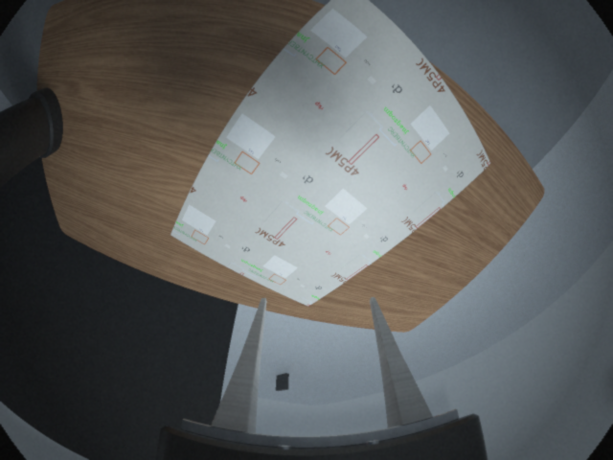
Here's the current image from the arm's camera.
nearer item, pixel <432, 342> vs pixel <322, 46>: pixel <322, 46>
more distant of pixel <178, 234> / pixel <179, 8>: pixel <178, 234>
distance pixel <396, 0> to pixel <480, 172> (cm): 18.0
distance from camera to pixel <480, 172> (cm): 18.0
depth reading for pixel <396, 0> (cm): 9.4
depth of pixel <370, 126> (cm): 16.2
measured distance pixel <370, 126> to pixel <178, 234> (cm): 22.7
